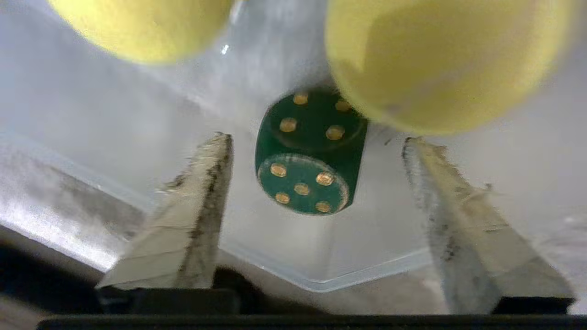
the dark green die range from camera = 143 mm
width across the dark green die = 53 mm
